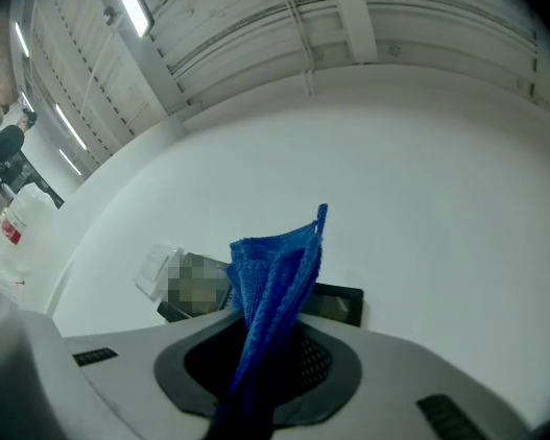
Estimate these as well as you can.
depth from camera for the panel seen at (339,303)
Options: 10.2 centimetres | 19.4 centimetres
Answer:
10.2 centimetres
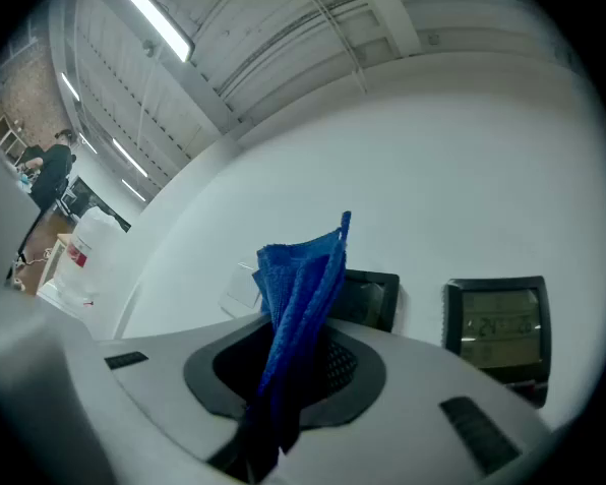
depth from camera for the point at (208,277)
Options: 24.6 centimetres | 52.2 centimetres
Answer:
24.6 centimetres
